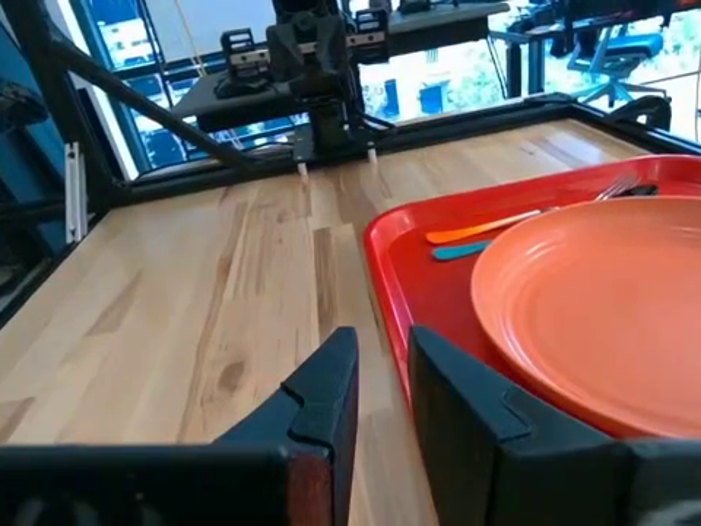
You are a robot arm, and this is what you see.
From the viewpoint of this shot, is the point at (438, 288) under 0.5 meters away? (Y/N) Y
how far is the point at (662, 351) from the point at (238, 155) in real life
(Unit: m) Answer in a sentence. Taking depth into account, the point at (238, 155) and the point at (662, 351) are 0.599 meters apart.
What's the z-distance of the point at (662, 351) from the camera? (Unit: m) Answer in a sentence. In camera coordinates, the point at (662, 351) has a depth of 0.293 meters.
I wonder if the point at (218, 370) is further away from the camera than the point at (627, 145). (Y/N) N
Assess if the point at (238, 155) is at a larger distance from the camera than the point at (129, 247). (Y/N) Y
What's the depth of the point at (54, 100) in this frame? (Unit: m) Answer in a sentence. Relative to the camera, the point at (54, 100) sits at a depth of 0.648 meters.
